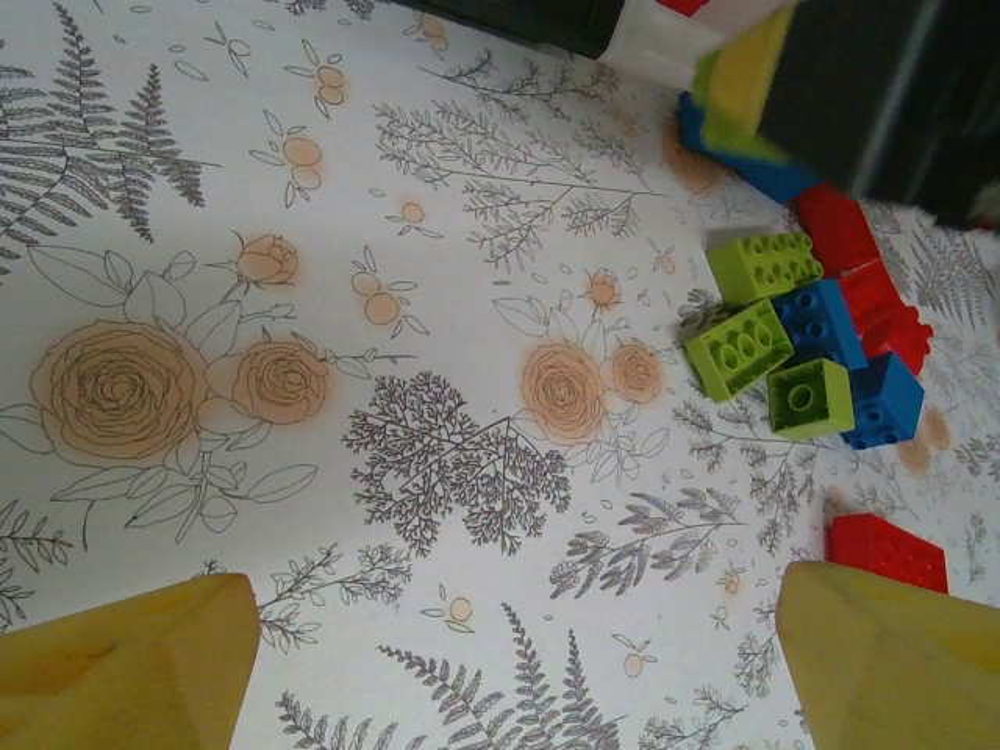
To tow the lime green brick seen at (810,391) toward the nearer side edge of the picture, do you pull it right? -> yes
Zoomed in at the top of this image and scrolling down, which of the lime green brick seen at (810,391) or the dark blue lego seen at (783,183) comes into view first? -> the dark blue lego
